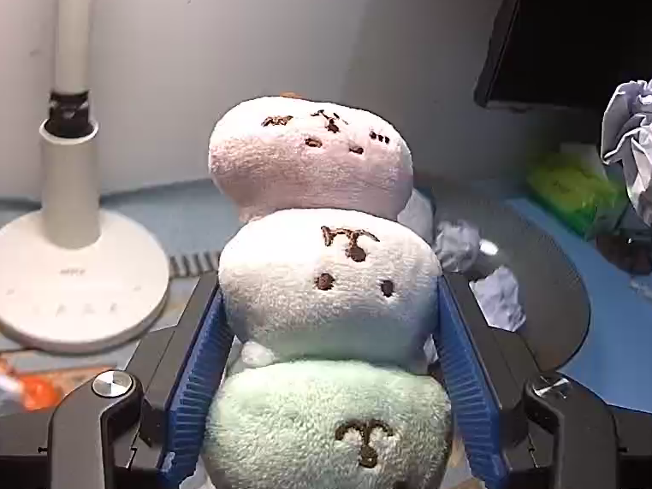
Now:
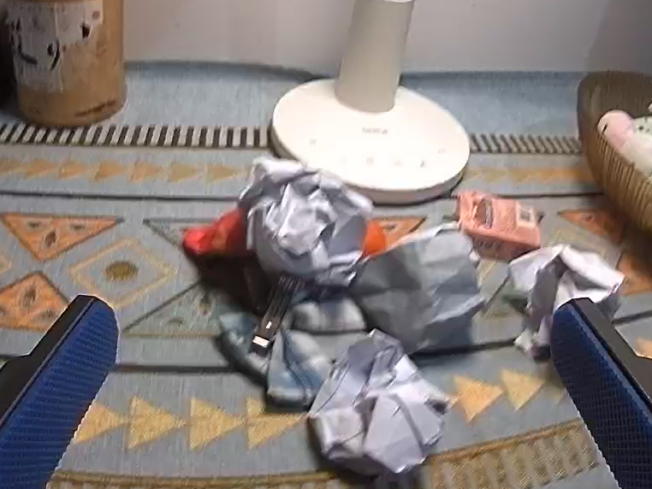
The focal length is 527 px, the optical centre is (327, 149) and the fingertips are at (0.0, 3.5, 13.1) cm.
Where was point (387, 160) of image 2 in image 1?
[78, 306]
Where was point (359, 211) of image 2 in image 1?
[9, 394]
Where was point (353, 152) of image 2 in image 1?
[47, 301]
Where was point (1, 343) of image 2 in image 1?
out of view
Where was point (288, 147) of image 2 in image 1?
out of view
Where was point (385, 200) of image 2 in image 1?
[74, 351]
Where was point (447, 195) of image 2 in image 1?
[141, 336]
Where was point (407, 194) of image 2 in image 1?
[94, 344]
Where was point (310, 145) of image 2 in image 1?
[7, 296]
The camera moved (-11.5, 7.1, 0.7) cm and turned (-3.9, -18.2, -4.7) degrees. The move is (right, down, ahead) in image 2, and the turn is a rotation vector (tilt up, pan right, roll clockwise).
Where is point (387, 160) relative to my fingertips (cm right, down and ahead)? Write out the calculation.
Match in image 1: (78, 306)
Lens distortion: too large to triangulate
Estimated depth ≈ 37.7 cm
Right of the camera = (x − centre x) × depth ÷ focal length = (387 − 327) × 37.7 ÷ 527 = 4.3 cm
Down from the camera = (y − centre y) × depth ÷ focal length = (160 − 149) × 37.7 ÷ 527 = 0.8 cm
From the fingertips = (right, down, depth) − fingertips = (4.3, 0.8, 37.7) − (0.0, 3.5, 13.1) = (4.3, -2.7, 24.6) cm
Between the fingers? no
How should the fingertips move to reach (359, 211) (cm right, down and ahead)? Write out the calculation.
Match in image 1: (9, 394)
Lens distortion: too large to triangulate
Estimated depth ≈ 26.0 cm
Right of the camera = (x − centre x) × depth ÷ focal length = (359 − 327) × 26.0 ÷ 527 = 1.6 cm
Down from the camera = (y − centre y) × depth ÷ focal length = (211 − 149) × 26.0 ÷ 527 = 3.1 cm
From the fingertips = (right, down, depth) − fingertips = (1.6, 3.1, 26.0) − (0.0, 3.5, 13.1) = (1.6, -0.4, 12.9) cm
Between the fingers? no
